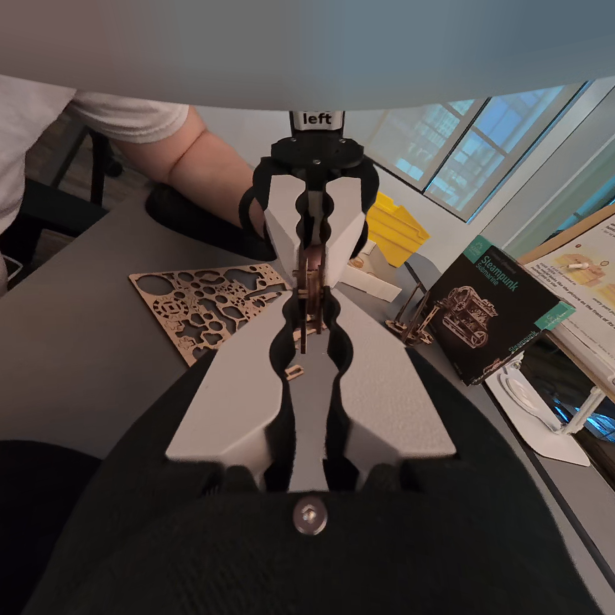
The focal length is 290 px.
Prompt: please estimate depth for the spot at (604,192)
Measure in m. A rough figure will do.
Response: ~3.24 meters

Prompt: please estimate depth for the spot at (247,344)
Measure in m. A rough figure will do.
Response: ~0.10 meters

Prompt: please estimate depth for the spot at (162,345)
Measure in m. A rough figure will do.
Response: ~0.24 meters

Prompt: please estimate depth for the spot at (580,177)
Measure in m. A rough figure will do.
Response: ~2.76 meters

